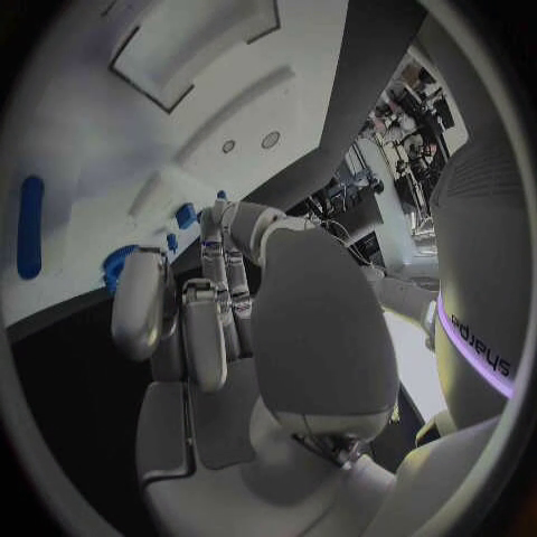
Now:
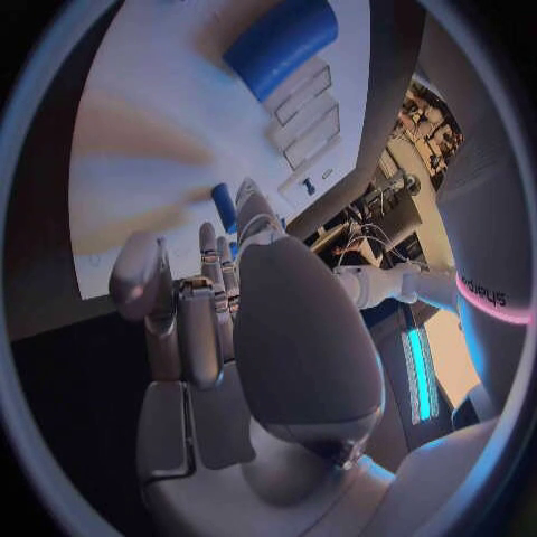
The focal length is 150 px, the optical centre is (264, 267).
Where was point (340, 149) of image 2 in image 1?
[295, 102]
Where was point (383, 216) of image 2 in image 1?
[344, 212]
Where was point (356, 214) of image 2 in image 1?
[317, 207]
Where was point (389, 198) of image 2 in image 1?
[353, 195]
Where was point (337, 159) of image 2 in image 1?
[289, 120]
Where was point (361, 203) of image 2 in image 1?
[324, 196]
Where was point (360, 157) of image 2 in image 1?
[327, 131]
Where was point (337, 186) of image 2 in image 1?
[292, 168]
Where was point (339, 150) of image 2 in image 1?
[293, 103]
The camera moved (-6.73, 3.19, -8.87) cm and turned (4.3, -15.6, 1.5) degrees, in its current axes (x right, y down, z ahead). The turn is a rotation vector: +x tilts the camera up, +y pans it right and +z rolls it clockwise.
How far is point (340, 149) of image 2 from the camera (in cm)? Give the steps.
In image 1: (295, 102)
Lens distortion: too large to triangulate
Depth by eye ≈ 19.7 cm
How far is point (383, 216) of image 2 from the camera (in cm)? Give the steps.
In image 1: (344, 212)
Lens distortion: too large to triangulate
Depth by eye ≈ 117.9 cm
